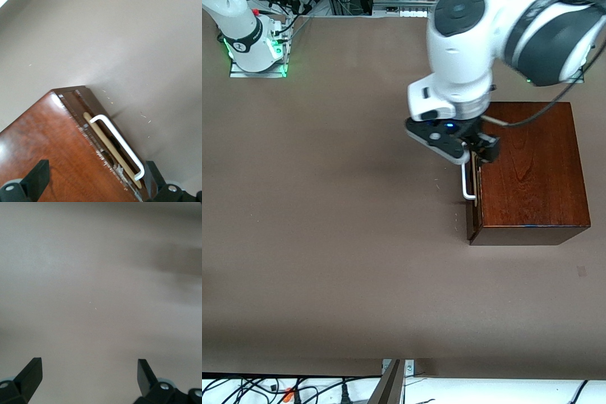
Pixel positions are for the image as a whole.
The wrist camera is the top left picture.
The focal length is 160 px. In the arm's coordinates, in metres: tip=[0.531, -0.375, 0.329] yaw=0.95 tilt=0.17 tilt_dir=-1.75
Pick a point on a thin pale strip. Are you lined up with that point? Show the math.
Thin pale strip: at (100, 136)
Going straight down, the gripper lands at: (121, 105)
Offset right in the picture ≈ -0.032 m
Offset up in the picture ≈ -0.036 m
Picture right, in the arm's axes = (cos(yaw), sin(yaw)) = (cos(0.95), sin(0.95)) = (0.582, 0.813)
Picture up, in the arm's axes = (-sin(yaw), cos(yaw)) = (-0.813, 0.582)
Move = offset right * picture right + offset up * picture up = -0.032 * (0.582, 0.813) + (-0.036) * (-0.813, 0.582) = (0.011, -0.047) m
New position = tip + move = (0.531, -0.375) + (0.011, -0.047) = (0.542, -0.422) m
Length of the move = sqrt(0.011^2 + (-0.047)^2) = 0.048 m
Lined up (within 0.02 m)? 0.048 >= 0.02, so no
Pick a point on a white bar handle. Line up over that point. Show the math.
White bar handle: at (121, 141)
Going straight down, the gripper lands at: (121, 105)
Offset right in the picture ≈ 0.012 m
Offset up in the picture ≈ -0.046 m
Picture right, in the arm's axes = (cos(yaw), sin(yaw)) = (cos(0.95), sin(0.95)) = (0.582, 0.813)
Picture up, in the arm's axes = (-sin(yaw), cos(yaw)) = (-0.813, 0.582)
Move = offset right * picture right + offset up * picture up = 0.012 * (0.582, 0.813) + (-0.046) * (-0.813, 0.582) = (0.044, -0.017) m
New position = tip + move = (0.531, -0.375) + (0.044, -0.017) = (0.575, -0.392) m
Length of the move = sqrt(0.044^2 + (-0.017)^2) = 0.047 m
Lined up to begin with (within 0.02 m)? 0.047 >= 0.02, so no
